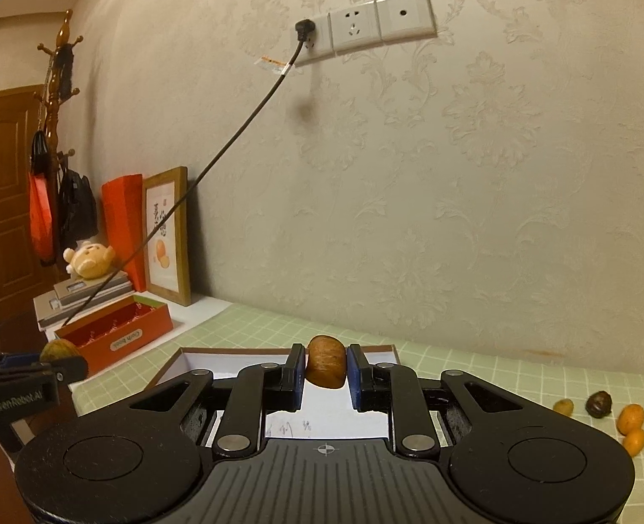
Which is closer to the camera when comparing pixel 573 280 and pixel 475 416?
pixel 475 416

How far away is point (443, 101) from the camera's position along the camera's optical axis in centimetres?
38.3

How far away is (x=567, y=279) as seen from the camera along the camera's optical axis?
345 mm

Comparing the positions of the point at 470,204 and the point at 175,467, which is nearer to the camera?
the point at 175,467

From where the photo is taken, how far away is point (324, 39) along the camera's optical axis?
1.436 ft

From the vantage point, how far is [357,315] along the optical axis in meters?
0.562

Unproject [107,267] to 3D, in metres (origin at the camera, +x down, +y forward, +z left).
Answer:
(0.010, 0.862, 0.701)

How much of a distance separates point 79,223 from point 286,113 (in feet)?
3.614

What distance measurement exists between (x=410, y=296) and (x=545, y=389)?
0.859 feet

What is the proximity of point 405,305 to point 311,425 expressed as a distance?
10.17 inches

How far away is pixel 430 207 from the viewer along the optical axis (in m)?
0.441

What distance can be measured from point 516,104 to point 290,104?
378 mm

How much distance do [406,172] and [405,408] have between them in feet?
1.402

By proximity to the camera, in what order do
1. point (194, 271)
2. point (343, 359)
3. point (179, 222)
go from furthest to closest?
point (194, 271)
point (179, 222)
point (343, 359)

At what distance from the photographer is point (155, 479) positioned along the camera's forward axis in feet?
0.132

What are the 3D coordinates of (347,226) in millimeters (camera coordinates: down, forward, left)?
(-59, 528, -43)

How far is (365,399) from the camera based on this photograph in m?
0.090

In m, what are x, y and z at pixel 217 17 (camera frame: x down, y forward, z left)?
(-0.583, 0.551, 0.248)

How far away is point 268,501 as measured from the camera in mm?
40

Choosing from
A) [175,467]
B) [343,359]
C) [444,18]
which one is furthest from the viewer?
[444,18]

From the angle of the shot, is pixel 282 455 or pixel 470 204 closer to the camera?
pixel 282 455

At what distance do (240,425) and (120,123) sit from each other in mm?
1256

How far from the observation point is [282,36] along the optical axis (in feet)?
1.589
